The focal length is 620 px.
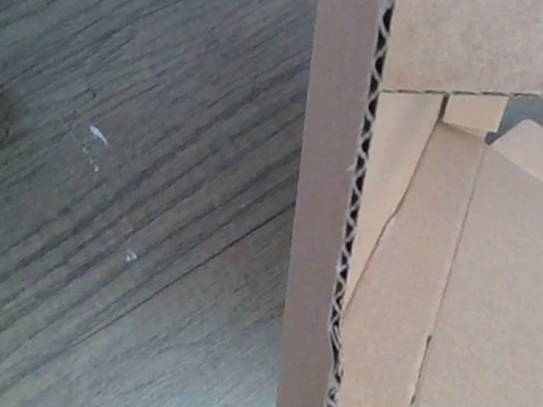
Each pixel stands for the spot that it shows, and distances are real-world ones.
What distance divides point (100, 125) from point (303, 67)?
11.2cm

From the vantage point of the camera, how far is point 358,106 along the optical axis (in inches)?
2.73

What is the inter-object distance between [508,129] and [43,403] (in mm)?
287

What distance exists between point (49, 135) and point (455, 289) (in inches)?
8.12

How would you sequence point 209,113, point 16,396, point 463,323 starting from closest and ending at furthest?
point 463,323
point 16,396
point 209,113

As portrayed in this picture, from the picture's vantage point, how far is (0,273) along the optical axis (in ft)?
0.960

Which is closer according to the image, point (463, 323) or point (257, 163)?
point (463, 323)

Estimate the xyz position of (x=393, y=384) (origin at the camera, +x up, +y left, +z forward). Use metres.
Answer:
(-0.056, -0.038, 0.189)

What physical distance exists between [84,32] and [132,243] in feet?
0.366

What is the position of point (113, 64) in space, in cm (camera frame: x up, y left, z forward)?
(7.0, 8.0, 32.6)

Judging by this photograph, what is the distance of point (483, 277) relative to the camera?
0.238m

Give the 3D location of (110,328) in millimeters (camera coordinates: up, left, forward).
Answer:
(-60, 76, 295)

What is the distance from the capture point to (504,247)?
0.840ft

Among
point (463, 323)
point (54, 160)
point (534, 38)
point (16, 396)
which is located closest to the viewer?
point (534, 38)

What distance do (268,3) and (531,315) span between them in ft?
0.716

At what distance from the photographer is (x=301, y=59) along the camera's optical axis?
0.346 m

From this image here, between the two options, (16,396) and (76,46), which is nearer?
(16,396)

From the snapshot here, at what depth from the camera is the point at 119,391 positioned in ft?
0.949

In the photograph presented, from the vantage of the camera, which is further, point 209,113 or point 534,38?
point 209,113

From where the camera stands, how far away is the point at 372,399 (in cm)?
18.2

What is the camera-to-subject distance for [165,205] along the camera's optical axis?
31.4 cm

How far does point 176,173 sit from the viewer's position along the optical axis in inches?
12.55
